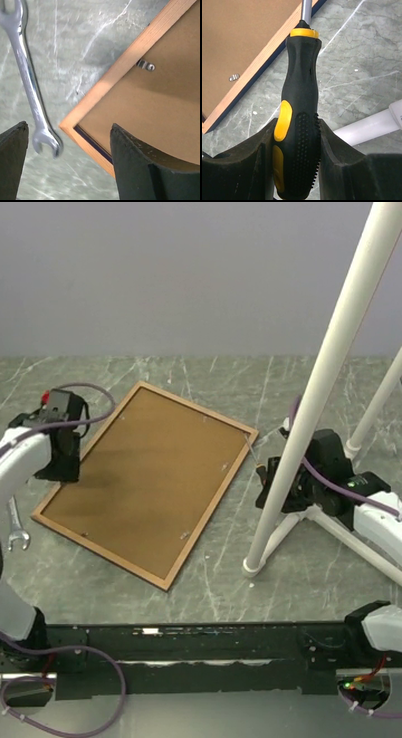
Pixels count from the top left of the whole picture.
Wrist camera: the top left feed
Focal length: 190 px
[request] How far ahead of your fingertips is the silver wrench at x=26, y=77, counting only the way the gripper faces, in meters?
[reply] 0.097 m.
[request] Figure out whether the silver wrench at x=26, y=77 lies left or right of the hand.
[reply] Left.
